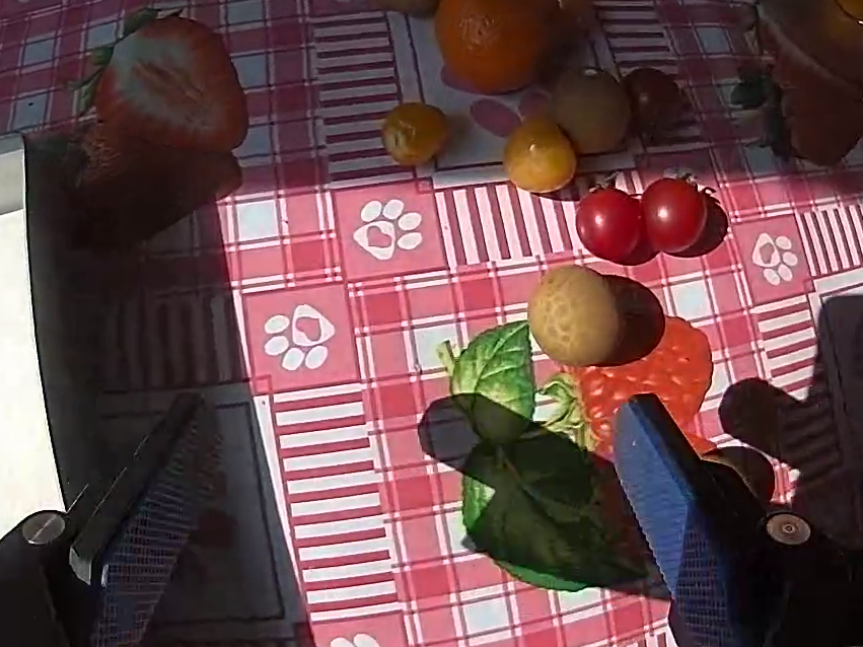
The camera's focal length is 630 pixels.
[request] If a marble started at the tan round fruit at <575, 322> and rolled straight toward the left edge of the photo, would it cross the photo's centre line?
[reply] Yes
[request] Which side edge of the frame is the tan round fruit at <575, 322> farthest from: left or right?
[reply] Left
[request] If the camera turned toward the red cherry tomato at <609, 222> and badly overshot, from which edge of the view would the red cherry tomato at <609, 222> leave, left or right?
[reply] Left
